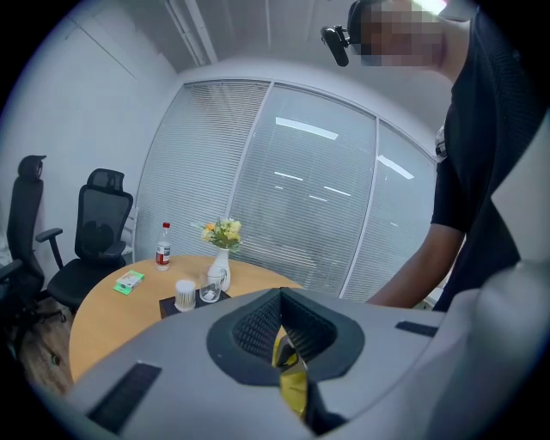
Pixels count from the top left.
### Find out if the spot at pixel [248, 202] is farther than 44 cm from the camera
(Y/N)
Y

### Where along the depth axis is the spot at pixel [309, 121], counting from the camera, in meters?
0.950 m, roughly.

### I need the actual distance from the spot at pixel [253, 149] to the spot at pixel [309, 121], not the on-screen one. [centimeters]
55.0 cm or so.

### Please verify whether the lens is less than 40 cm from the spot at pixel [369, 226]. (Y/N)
N

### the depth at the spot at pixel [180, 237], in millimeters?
It's 987 mm away.

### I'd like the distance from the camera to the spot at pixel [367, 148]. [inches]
Its depth is about 37.3 in.

